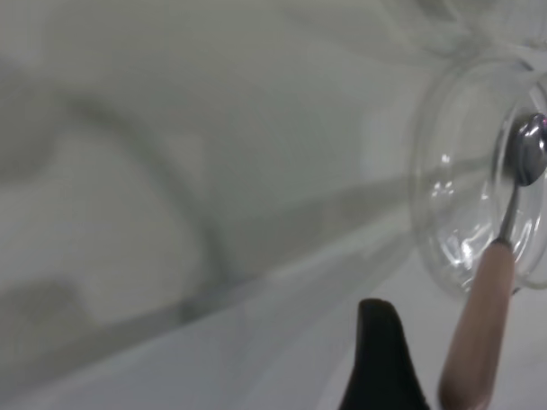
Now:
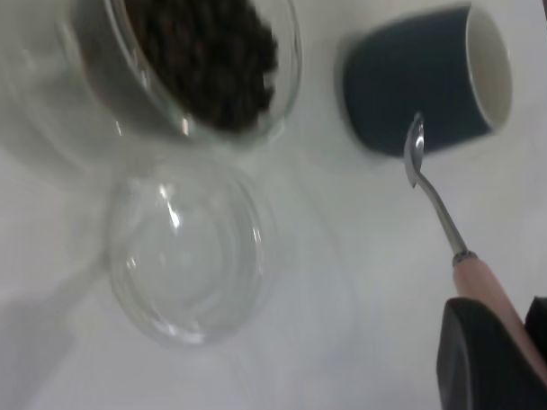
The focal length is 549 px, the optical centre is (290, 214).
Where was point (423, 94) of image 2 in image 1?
out of view
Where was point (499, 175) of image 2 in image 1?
out of view
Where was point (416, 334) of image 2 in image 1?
out of view
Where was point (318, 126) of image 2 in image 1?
out of view
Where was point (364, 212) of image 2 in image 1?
out of view
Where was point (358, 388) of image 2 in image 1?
out of view
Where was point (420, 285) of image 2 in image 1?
out of view
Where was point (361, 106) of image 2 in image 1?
out of view
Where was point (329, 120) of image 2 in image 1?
out of view
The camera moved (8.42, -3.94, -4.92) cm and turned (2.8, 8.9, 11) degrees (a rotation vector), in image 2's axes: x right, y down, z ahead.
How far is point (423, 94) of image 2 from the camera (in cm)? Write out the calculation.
Same point in image 1: out of view, so can't triangulate
Depth by eye ≈ 33.9 cm
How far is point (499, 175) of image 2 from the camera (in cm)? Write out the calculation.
Same point in image 1: out of view, so can't triangulate
Depth by eye ≈ 59.7 cm
